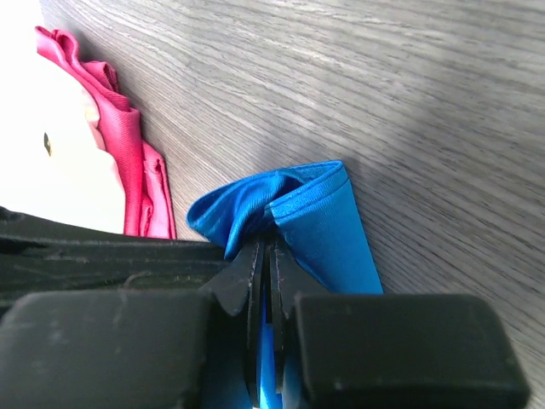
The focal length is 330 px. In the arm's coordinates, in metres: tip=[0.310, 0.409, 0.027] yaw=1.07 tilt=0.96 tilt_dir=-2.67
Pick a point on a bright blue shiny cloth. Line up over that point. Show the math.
Bright blue shiny cloth: at (305, 202)
Where the gripper would land: (284, 237)
Offset right in the image ~ 0.032 m
Offset up in the image ~ 0.033 m
Image right, in the arm's axes = (cos(yaw), sin(yaw)) = (cos(1.07), sin(1.07)) = (0.480, 0.877)
Image up, in the arm's axes = (-sin(yaw), cos(yaw)) = (-0.877, 0.480)
Move = offset right * image right + offset up * image up = 0.032 * (0.480, 0.877) + 0.033 * (-0.877, 0.480) = (-0.014, 0.044) m
New position = tip + move = (0.310, 0.409) + (-0.014, 0.044) = (0.296, 0.453) m
Distance to move = sqrt((-0.014)**2 + 0.044**2) = 0.046 m
Lined up already (within 0.02 m)? 0.046 >= 0.02, so no
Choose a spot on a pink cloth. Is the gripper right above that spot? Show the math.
Pink cloth: at (142, 174)
Where the gripper would land: (284, 237)
Offset right in the image ~ -0.154 m
Offset up in the image ~ -0.004 m
Image right, in the arm's axes = (cos(yaw), sin(yaw)) = (cos(1.07), sin(1.07)) = (0.480, 0.877)
Image up, in the arm's axes = (-sin(yaw), cos(yaw)) = (-0.877, 0.480)
Move = offset right * image right + offset up * image up = -0.154 * (0.480, 0.877) + (-0.004) * (-0.877, 0.480) = (-0.070, -0.137) m
New position = tip + move = (0.310, 0.409) + (-0.070, -0.137) = (0.240, 0.272) m
Distance to move = sqrt((-0.070)**2 + (-0.137)**2) = 0.154 m
Lined up (within 0.02 m)? 0.154 >= 0.02, so no
